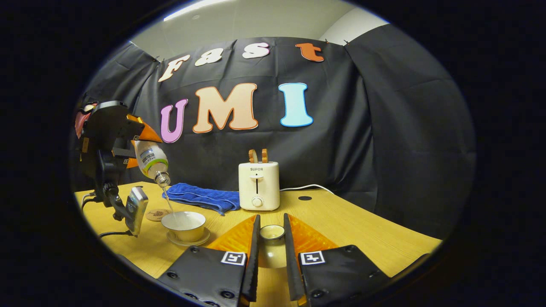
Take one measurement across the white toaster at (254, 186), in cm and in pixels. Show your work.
True size ≈ 13.2 cm
Endpoints: (238, 187), (278, 185)
Size in pixels = √((278 - 238)² + (187 - 185)²) = 40 px
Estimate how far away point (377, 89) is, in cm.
52.7
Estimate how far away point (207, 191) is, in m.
0.508
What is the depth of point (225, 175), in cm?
79.1
